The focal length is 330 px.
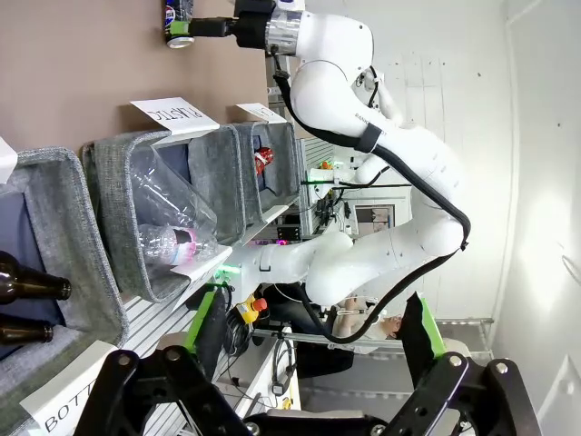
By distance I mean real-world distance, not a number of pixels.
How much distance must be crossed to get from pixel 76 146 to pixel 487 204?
11.406ft

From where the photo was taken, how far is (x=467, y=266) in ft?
10.57

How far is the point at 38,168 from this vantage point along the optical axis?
0.959 ft

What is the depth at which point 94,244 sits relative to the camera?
299 millimetres

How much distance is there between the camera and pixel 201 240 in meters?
0.53

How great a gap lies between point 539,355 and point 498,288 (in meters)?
1.18

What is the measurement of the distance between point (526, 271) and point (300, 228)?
2.21m

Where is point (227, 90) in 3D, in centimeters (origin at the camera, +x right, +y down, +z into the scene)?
(-15.1, -31.8, 73.9)

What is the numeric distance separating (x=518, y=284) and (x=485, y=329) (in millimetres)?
941

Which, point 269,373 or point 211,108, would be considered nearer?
point 211,108

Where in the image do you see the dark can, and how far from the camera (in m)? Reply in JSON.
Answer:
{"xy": [178, 14], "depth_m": 0.487}

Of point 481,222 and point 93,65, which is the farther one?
point 481,222

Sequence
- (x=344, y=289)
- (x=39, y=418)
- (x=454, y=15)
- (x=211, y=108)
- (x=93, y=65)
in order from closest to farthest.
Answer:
(x=39, y=418), (x=93, y=65), (x=211, y=108), (x=344, y=289), (x=454, y=15)

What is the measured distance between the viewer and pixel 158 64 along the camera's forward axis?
50.5 centimetres

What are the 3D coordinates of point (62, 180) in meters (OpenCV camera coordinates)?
(-0.243, -0.045, 0.290)

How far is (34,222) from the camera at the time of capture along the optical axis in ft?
0.99

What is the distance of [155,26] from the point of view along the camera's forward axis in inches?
18.93

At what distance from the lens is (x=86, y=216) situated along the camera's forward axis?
29.3 cm
